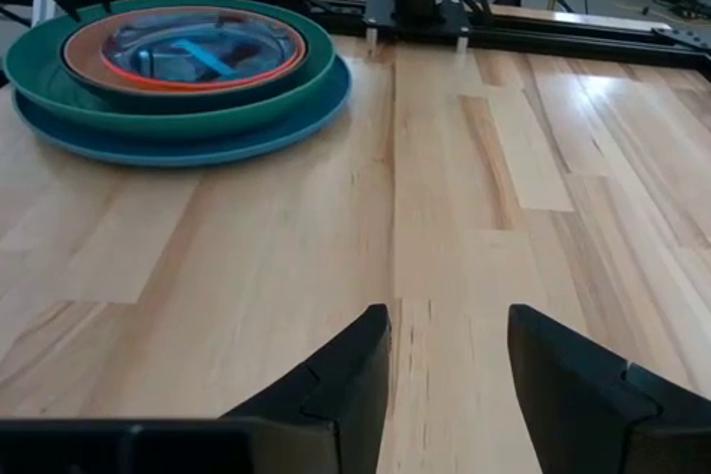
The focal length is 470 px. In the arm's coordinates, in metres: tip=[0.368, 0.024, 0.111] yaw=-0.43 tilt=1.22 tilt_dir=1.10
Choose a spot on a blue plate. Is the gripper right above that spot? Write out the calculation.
Blue plate: pixel (265, 138)
Spot straight below the gripper: below the image
Gap right in the image ≈ -0.110 m
Gap up in the image ≈ 0.243 m
Image right, in the arm's axes = (cos(yaw), sin(yaw)) = (cos(-0.43), sin(-0.43)) = (0.909, -0.417)
Image up, in the arm's axes = (-sin(yaw), cos(yaw)) = (0.417, 0.909)
Move = gap right × image right + gap up × image up = -0.110 × (0.909, -0.417) + 0.243 × (0.417, 0.909) = (0.001, 0.267) m
Goal = tip + move = (0.368, 0.024) + (0.001, 0.267) = (0.369, 0.291) m
Distance to move = √(0.001² + 0.267²) = 0.267 m
Lined up (within 0.02 m)? 0.267 ≥ 0.02, so no
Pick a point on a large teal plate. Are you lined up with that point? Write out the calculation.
Large teal plate: pixel (265, 107)
Spot straight below the gripper: below the image
Gap right in the image ≈ -0.111 m
Gap up in the image ≈ 0.251 m
Image right, in the arm's axes = (cos(yaw), sin(yaw)) = (cos(-0.43), sin(-0.43)) = (0.909, -0.417)
Image up, in the arm's axes = (-sin(yaw), cos(yaw)) = (0.417, 0.909)
Move = gap right × image right + gap up × image up = -0.111 × (0.909, -0.417) + 0.251 × (0.417, 0.909) = (0.004, 0.274) m
Goal = tip + move = (0.368, 0.024) + (0.004, 0.274) = (0.372, 0.298) m
Distance to move = √(0.004² + 0.274²) = 0.274 m
Lined up (within 0.02 m)? 0.274 ≥ 0.02, so no
